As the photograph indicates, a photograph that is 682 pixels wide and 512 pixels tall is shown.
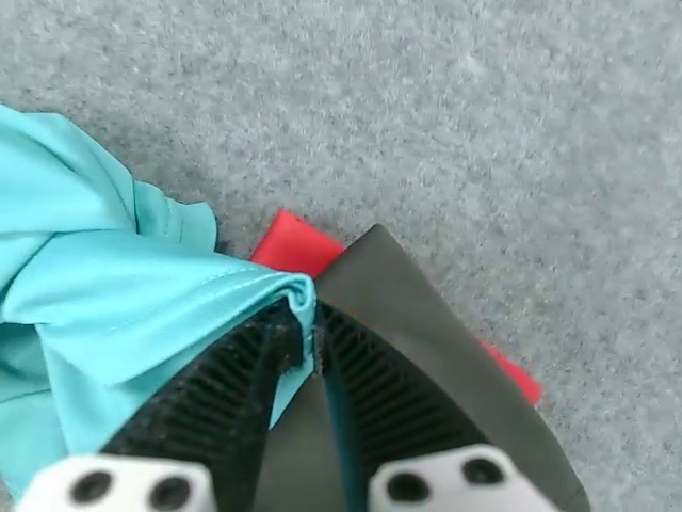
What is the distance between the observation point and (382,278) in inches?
8.85

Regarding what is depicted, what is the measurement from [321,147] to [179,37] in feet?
0.267

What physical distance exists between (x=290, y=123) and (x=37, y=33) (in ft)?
0.387

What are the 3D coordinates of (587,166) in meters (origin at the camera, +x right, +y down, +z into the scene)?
(0.136, -0.045, 0.262)

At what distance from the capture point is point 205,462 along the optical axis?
0.082 meters

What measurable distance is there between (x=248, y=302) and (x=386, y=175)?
13.3 cm

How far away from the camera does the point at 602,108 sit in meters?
0.260

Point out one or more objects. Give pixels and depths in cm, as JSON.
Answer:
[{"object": "red shirt", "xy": [290, 241], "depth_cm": 23.6}]

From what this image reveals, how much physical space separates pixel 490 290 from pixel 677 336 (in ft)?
0.412

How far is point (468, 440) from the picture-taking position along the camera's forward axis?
87 millimetres

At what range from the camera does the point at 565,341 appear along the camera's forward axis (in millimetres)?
274

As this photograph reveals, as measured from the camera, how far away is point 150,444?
0.273 feet

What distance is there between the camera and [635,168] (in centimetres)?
26.7

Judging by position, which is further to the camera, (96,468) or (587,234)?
(587,234)

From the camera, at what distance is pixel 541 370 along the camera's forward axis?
27.3cm

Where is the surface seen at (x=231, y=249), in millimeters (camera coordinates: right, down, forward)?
(-51, -1, 238)

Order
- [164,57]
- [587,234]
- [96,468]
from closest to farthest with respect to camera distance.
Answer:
1. [96,468]
2. [164,57]
3. [587,234]

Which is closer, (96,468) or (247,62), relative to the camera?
(96,468)
